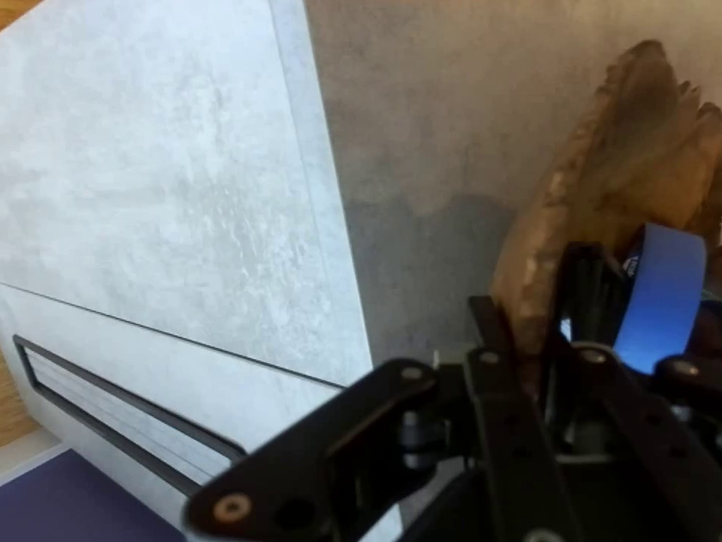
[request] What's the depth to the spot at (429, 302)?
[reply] approx. 27.6 centimetres
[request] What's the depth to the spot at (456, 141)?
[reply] approx. 28.2 centimetres
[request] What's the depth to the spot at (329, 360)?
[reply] approx. 26.4 centimetres
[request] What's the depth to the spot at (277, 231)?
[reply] approx. 26.1 centimetres
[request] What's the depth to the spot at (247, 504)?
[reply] approx. 8.6 centimetres
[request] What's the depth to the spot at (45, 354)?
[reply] approx. 63.0 centimetres
